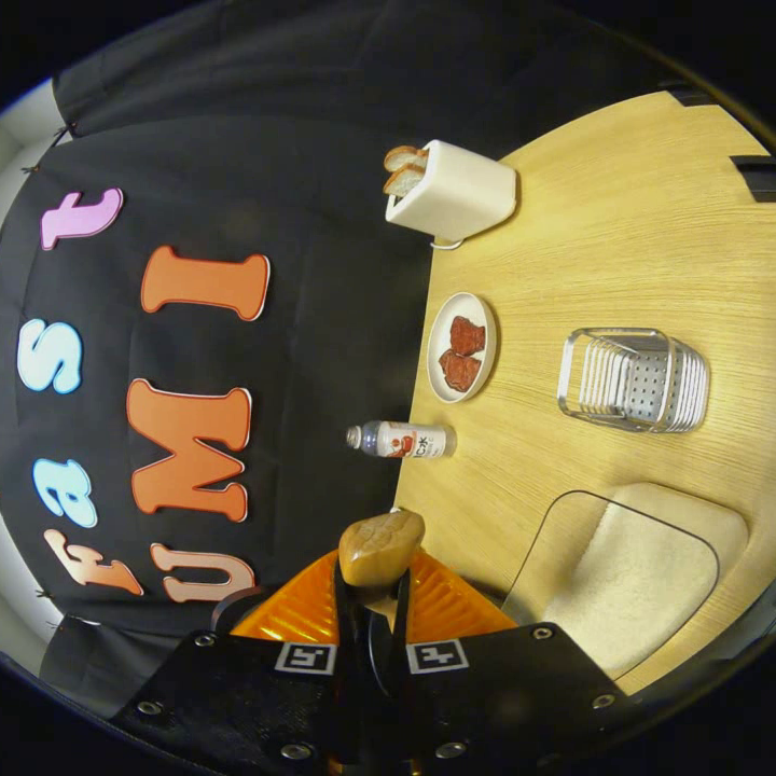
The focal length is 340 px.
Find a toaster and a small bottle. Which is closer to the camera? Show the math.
Toaster: pixel (452, 194), depth ≈ 39.1 cm
Small bottle: pixel (399, 441), depth ≈ 56.2 cm
Depths: 39.1 < 56.2
Closer to the camera: toaster
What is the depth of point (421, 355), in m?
0.818
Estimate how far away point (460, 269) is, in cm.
63.1
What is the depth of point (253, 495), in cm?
77.9
